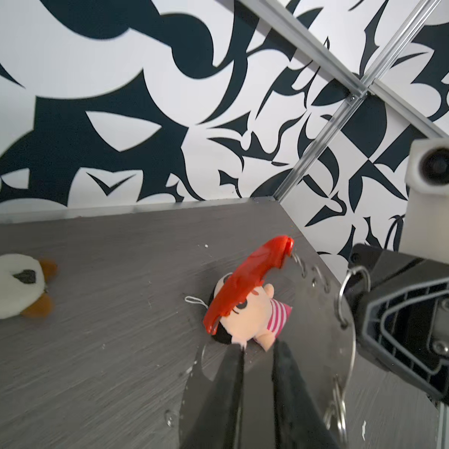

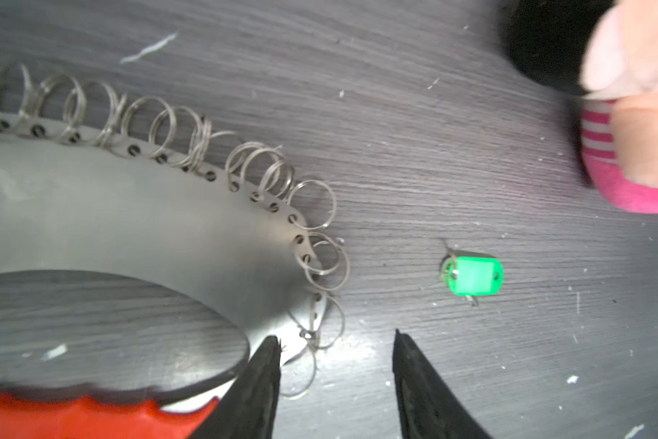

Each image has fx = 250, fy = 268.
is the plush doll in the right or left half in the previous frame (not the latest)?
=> Left
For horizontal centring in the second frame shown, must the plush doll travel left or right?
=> Left
